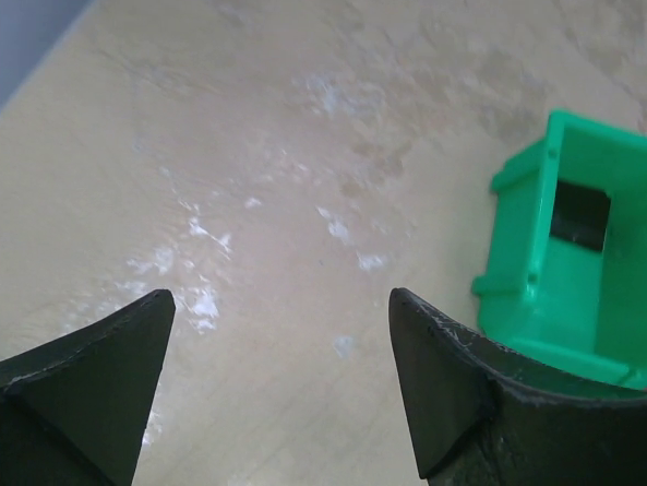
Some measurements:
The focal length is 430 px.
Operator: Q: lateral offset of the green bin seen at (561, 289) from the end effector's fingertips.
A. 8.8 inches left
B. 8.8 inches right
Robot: B. 8.8 inches right
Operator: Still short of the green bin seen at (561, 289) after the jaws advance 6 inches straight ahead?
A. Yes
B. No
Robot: B. No
